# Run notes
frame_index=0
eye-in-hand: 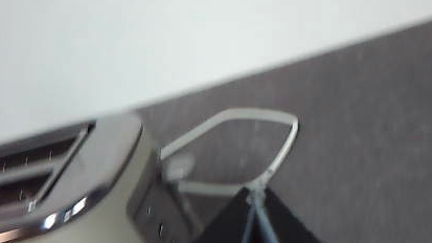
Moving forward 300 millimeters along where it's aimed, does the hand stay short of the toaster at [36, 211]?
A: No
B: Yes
A

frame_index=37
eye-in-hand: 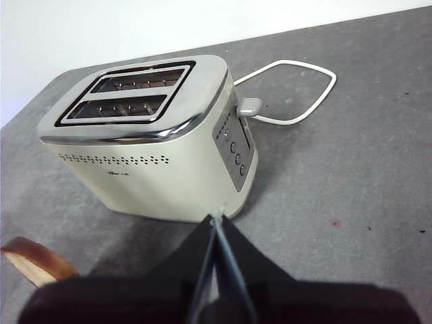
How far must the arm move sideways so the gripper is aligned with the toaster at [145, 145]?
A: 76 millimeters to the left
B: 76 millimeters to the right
A

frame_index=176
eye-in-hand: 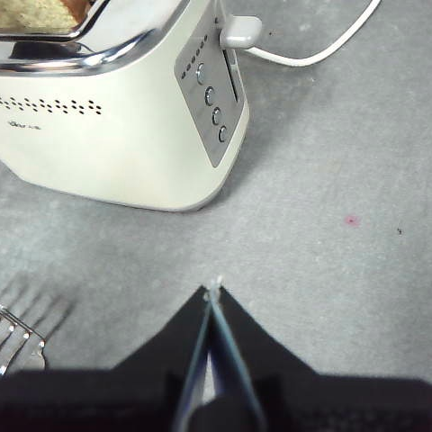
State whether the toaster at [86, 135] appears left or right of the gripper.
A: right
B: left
B

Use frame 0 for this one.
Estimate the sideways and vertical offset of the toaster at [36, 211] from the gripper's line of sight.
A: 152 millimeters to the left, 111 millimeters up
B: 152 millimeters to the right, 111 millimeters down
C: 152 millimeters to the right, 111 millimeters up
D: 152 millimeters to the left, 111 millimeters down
D

